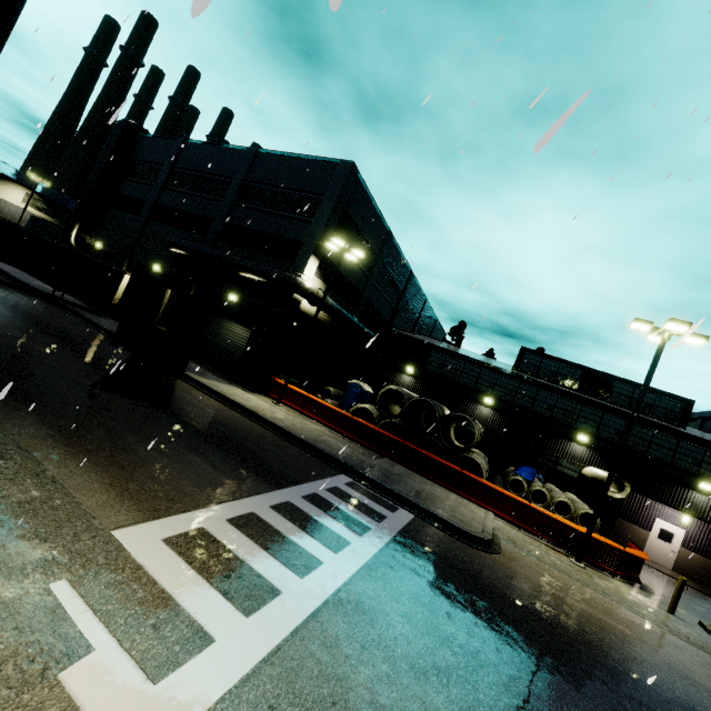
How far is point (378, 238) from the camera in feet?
91.5

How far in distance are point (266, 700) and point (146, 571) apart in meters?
2.24

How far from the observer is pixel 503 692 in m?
5.36

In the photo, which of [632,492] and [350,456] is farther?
[632,492]

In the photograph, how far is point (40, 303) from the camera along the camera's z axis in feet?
68.3

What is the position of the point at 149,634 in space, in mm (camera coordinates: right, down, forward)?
(-2271, 3079, 3918)

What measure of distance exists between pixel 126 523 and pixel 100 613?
5.81ft

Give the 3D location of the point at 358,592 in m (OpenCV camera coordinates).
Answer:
(0.05, 4.19, 6.29)

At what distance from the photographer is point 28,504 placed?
489 cm

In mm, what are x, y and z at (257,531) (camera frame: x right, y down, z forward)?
(-1892, 3388, 6840)

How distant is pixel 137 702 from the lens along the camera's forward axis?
3242mm

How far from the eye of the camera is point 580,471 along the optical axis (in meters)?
22.2

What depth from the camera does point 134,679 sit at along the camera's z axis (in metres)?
3.42

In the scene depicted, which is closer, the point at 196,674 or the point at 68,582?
the point at 196,674

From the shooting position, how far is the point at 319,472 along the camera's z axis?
1193 centimetres

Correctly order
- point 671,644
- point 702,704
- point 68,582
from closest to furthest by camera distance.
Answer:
point 68,582 → point 702,704 → point 671,644

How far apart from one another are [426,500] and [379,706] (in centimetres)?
920

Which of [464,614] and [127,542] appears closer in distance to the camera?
[127,542]

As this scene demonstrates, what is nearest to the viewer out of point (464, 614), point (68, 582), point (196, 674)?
point (196, 674)

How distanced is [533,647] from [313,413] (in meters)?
14.4

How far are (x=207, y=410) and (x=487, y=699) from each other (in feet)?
38.5

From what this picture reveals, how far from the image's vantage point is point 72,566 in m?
4.33

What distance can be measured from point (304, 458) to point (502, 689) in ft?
28.2
